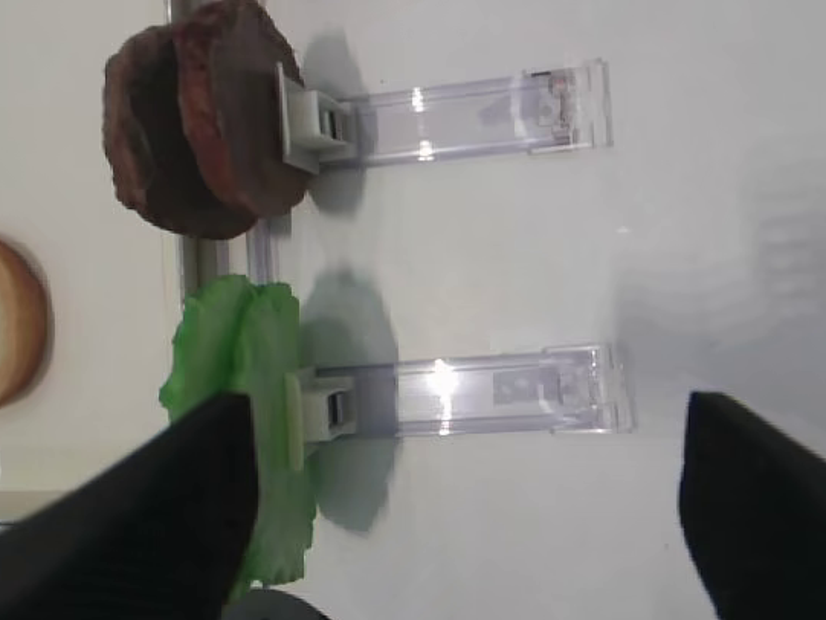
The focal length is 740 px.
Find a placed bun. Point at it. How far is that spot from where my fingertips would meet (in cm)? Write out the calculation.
Where the fingertips would meet: pixel (467, 440), depth ≈ 12.2 cm
Placed bun: pixel (12, 307), depth ≈ 37.4 cm
Forward = object depth - fingertip depth = 37.4 - 12.2 = 25.2 cm
Right of the fingertips ≈ -22.7 cm
Down from the fingertips ≈ -1.5 cm
Total distance = sqrt(forward^2 + right^2 + down^2) = sqrt(25.2^2 + (-22.7)^2 + (-1.5)^2) = 33.9 cm
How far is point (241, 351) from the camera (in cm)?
27.5
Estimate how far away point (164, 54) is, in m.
0.30
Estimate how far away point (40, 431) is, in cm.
39.0
